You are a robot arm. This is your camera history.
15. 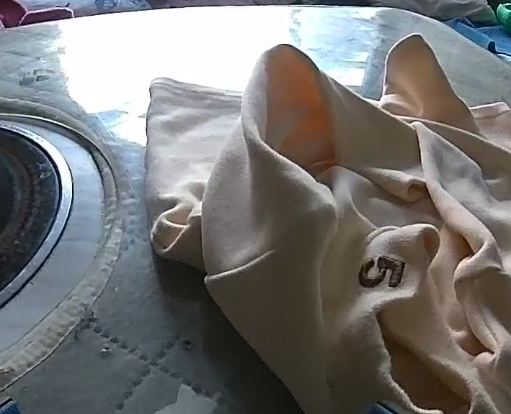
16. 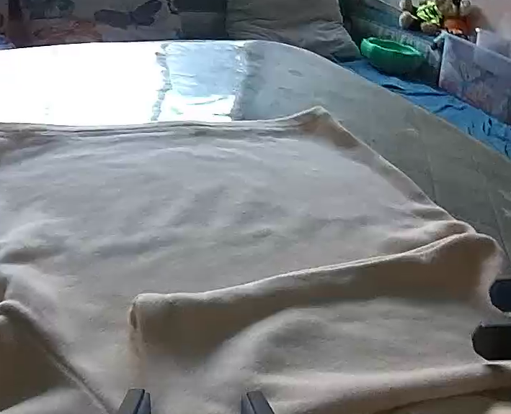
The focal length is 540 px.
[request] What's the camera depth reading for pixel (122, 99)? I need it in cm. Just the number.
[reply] 45.4
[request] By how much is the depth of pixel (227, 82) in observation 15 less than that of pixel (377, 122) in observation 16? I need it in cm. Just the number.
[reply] 10.4
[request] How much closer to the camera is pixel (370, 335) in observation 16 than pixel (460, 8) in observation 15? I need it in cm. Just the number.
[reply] 177.0
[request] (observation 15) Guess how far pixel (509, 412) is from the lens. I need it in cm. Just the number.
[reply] 16.6
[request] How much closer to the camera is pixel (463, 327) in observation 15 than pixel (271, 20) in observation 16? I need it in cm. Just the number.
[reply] 201.9
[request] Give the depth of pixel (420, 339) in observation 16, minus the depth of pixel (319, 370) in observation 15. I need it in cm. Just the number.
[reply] 5.7
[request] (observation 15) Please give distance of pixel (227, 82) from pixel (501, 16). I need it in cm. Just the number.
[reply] 197.8
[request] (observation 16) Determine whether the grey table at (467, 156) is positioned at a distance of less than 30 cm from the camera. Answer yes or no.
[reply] No
